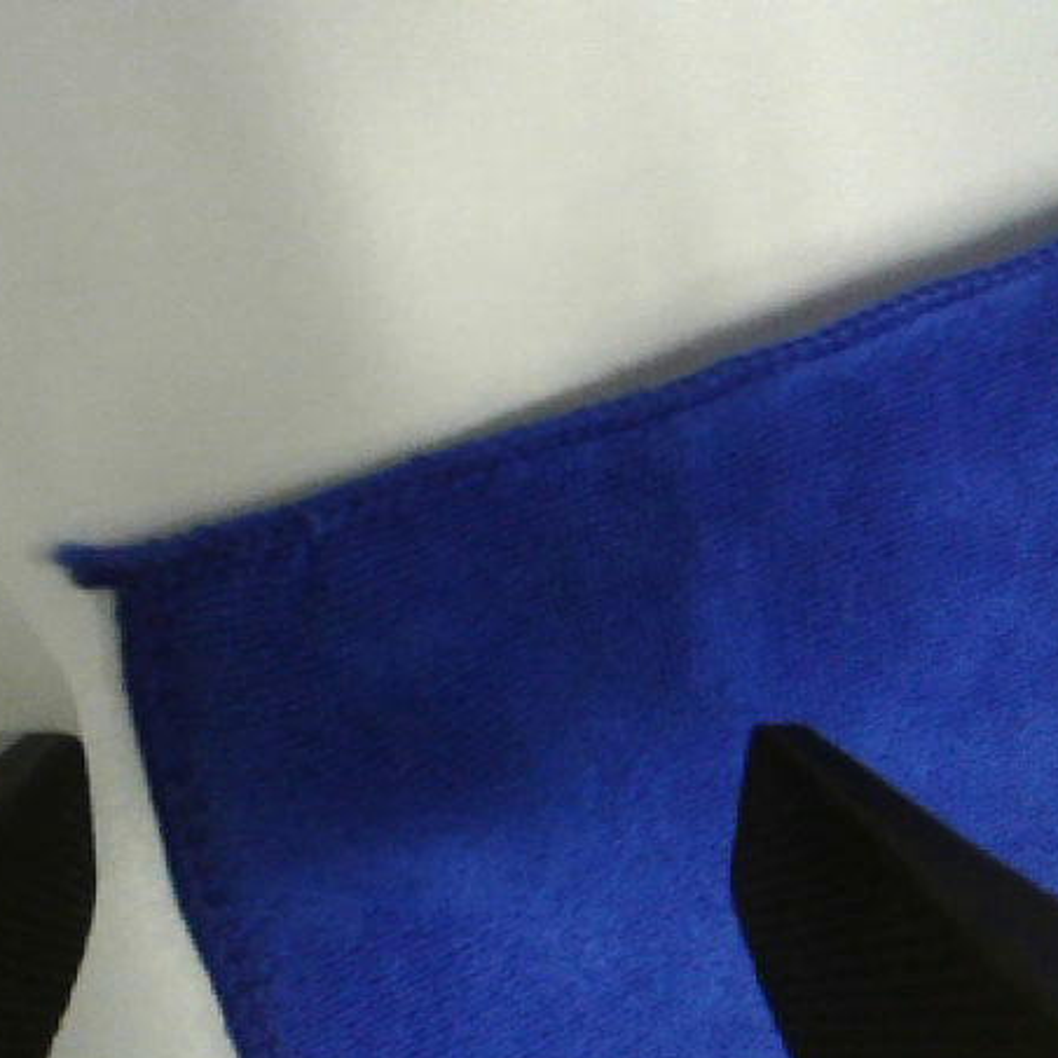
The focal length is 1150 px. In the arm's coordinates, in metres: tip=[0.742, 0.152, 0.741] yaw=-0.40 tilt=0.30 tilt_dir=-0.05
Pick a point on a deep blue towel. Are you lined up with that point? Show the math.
Deep blue towel: at (448, 696)
Where the gripper would land: (374, 754)
Offset right in the image ≈ 0.008 m
Offset up in the image ≈ 0.007 m
Image right, in the arm's axes = (cos(yaw), sin(yaw)) = (cos(-0.40), sin(-0.40)) = (0.921, -0.389)
Image up, in the arm's axes = (-sin(yaw), cos(yaw)) = (0.389, 0.921)
Move = offset right * image right + offset up * image up = 0.008 * (0.921, -0.389) + 0.007 * (0.389, 0.921) = (0.010, 0.003) m
Goal = tip + move = (0.742, 0.152) + (0.010, 0.003) = (0.752, 0.155) m
Length of the move = sqrt(0.010^2 + 0.003^2) = 0.010 m
Lined up (within 0.02 m)? 0.010 < 0.02, so yes
